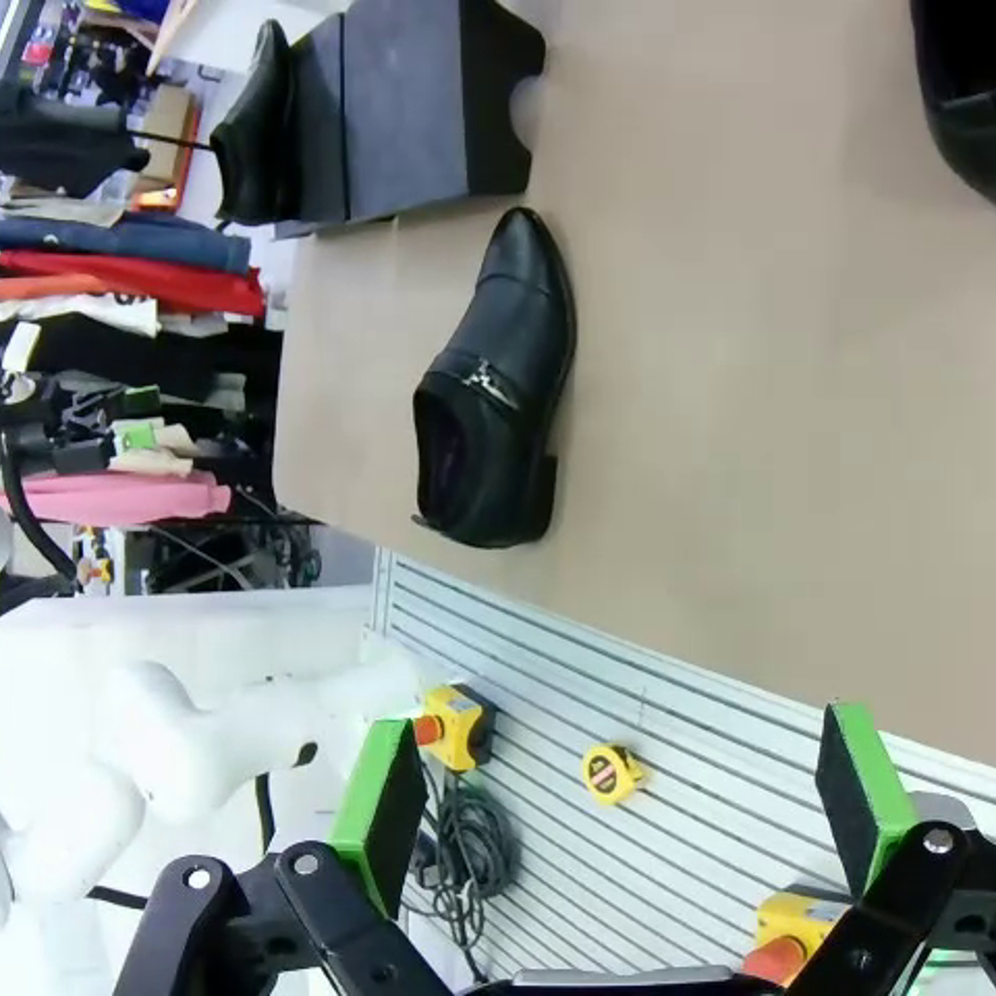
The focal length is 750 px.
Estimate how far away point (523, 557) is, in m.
0.616
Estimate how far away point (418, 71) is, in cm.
58.4
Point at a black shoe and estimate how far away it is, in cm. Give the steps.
Pixel: (486, 399)
Opposite edges: (430, 367), (562, 386)
Size in the image = √((562 - 430)² + (386 - 367)²) = 133 px
Real size ≈ 10.0 cm
Distance = focal length × real size / size in the image = 750 × 10.0 / 133 = 56.4 cm
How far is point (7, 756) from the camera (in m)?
1.352
